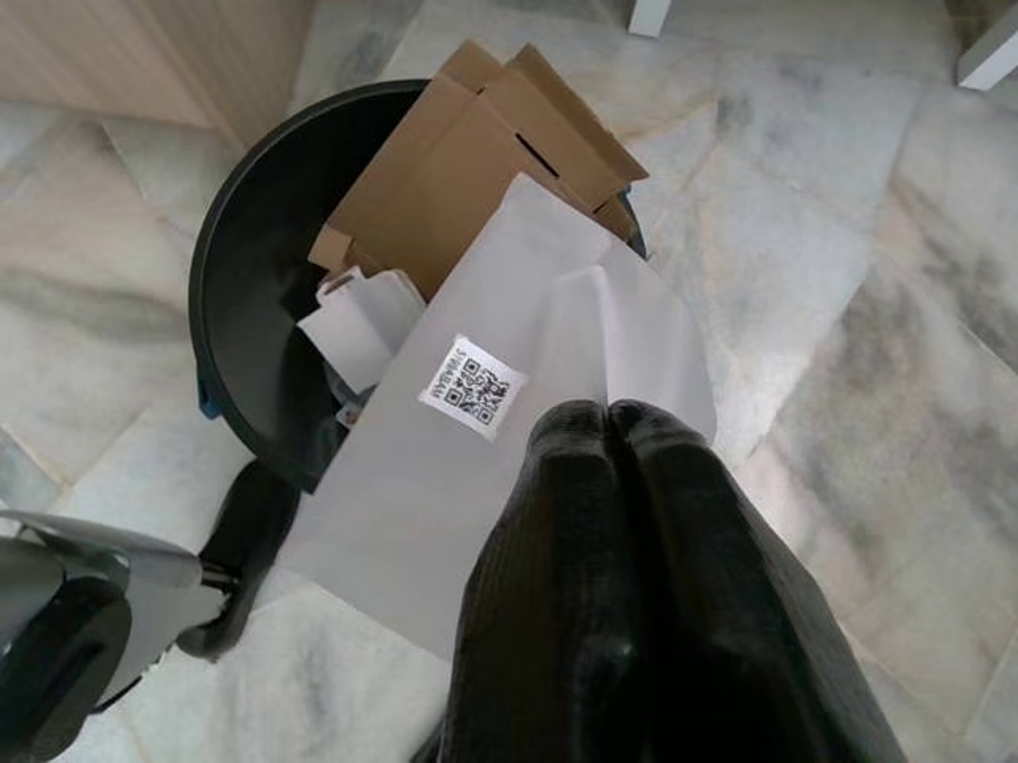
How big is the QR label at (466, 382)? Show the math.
True span ≈ 1.7 cm
Edge pixels: (439, 367), (508, 406)
Apparent span = √((508 − 439)² + (406 − 367)²) = 79 px
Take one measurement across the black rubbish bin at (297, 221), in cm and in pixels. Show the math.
True span ≈ 22.2 cm
Edge pixels: (245, 443), (327, 98)
Apparent span = √((327 − 245)² + (443 − 98)²) = 355 px
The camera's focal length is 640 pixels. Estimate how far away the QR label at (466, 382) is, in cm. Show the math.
Distance from the camera = focal length × true span ÷ apparent span = 640 × 1.7 ÷ 79 = 13.8 cm
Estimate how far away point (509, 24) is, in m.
0.76
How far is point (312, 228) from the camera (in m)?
0.49
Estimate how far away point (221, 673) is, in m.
0.62
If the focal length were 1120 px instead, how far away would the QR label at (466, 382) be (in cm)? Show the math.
Distance from the camera = focal length × true span ÷ apparent span = 1120 × 1.7 ÷ 79 = 24.1 cm
